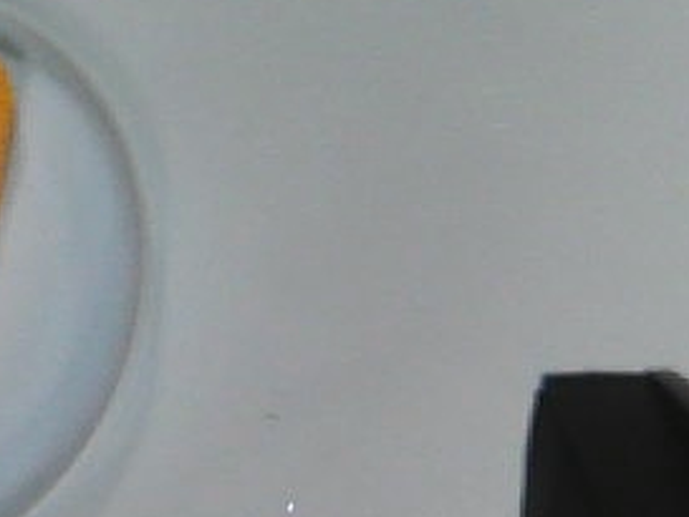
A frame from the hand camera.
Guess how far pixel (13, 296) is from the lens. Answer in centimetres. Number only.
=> 37.9
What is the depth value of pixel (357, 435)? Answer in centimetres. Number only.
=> 37.6
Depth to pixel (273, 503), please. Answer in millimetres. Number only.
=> 375
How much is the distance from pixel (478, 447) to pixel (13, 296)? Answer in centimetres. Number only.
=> 14.6
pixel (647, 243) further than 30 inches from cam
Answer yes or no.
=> No
